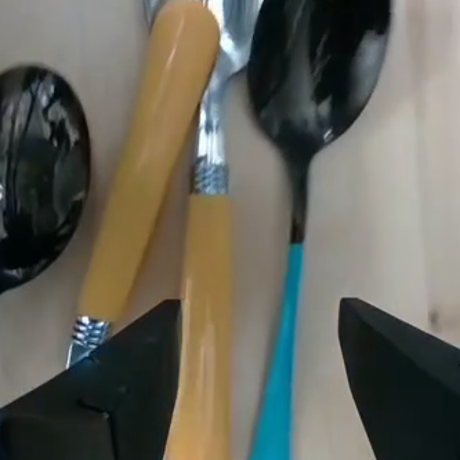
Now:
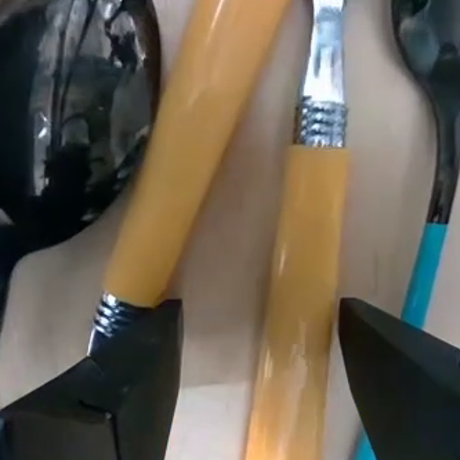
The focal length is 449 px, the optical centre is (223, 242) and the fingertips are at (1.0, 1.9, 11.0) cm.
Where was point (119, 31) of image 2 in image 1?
[55, 117]
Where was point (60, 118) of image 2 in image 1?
[13, 186]
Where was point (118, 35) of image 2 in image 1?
[54, 120]
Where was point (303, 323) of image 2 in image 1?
[210, 326]
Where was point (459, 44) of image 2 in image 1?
[293, 122]
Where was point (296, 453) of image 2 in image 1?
[215, 425]
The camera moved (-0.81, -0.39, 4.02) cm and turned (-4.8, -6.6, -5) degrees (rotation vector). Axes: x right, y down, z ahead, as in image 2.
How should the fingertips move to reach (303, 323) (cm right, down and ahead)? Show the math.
Match in image 1: (210, 326)
Lens distortion: small
With the camera's turn undone = (210, 326) rotated by (4.8, 6.6, 5) degrees = (256, 289)
Shift in x = 256 - 303 = -47 px
Pixels from centre = 256 - 223 = 33 px
Depth = (focal length * move right - pixels from centre * move ahead) / shift = (449 * (-0.81) - 33 * 4.02) / (-47) = (-363.69 - 132.66) / (-47) = -496.35 / (-47) = 10.6 cm
Right of the camera = (x - centre x) * depth / focal length = (303 - 223) * 10.6 / 449 = 1.9 cm
Down from the camera = (y - centre y) * depth / focal length = (323 - 242) * 10.6 / 449 = 1.9 cm
From the fingertips = (right, down, depth) - fingertips = (1.9, 1.9, 10.6) - (1.0, 1.9, 11.0) = (0.9, 0.0, -0.4) cm
Between the fingers? yes
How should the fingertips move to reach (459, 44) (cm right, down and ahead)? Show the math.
Match in image 1: (293, 122)
Lens distortion: small
With the camera's turn undone = (293, 122) rotated by (4.8, 6.6, 5) degrees = (362, 86)
Shift in x = 362 - 459 = -97 px
Pixels from centre = 362 - 223 = 139 px
Depth = (focal length * move right - pixels from centre * move ahead) / shift = (449 * (-0.81) - 139 * 4.02) / (-97) = (-363.69 - 558.78) / (-97) = -922.47 / (-97) = 9.5 cm
Right of the camera = (x - centre x) * depth / focal length = (459 - 223) * 9.5 / 449 = 5.0 cm
Down from the camera = (y - centre y) * depth / focal length = (44 - 242) * 9.5 / 449 = -4.2 cm
From the fingertips = (right, down, depth) - fingertips = (5.0, -4.2, 9.5) - (1.0, 1.9, 11.0) = (4.0, -6.1, -1.5) cm
Between the fingers? no
